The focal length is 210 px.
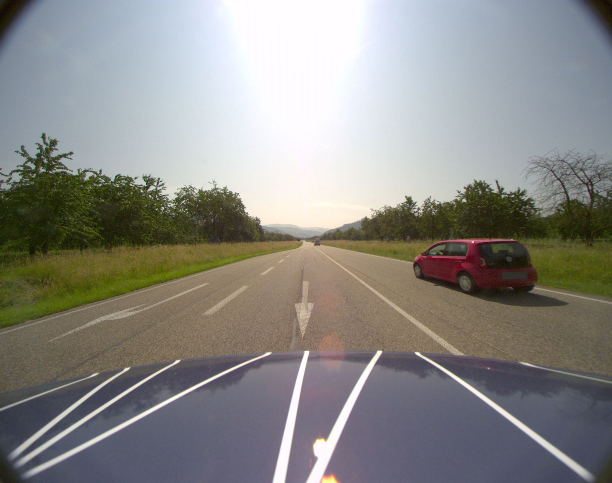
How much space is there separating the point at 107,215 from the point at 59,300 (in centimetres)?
1699

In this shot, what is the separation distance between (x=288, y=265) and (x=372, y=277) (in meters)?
7.40

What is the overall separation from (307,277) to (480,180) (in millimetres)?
26035

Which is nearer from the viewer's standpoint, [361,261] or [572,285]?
[572,285]

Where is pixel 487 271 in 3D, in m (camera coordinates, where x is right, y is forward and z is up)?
(4.17, 4.96, -0.65)

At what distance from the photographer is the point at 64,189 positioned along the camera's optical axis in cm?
1390

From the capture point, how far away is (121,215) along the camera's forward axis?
2085 centimetres

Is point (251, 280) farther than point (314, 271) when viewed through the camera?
No

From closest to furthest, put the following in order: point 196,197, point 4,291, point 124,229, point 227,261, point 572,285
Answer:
point 572,285 → point 4,291 → point 227,261 → point 124,229 → point 196,197

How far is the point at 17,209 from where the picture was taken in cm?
1328

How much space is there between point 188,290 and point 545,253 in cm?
976

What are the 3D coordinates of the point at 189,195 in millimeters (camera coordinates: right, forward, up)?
(-18991, 34701, 7852)

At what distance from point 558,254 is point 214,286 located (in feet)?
31.4

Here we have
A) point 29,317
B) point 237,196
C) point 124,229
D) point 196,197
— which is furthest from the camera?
point 237,196

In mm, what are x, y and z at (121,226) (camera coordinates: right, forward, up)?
(-16924, 19585, 1614)

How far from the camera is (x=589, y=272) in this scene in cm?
355

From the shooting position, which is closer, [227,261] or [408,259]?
[408,259]

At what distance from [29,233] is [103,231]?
613cm

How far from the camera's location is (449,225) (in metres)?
33.9

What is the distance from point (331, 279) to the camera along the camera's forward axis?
936 centimetres

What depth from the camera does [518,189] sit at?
28.2m

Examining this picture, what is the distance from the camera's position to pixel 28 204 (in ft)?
45.0

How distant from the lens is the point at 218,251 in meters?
23.0
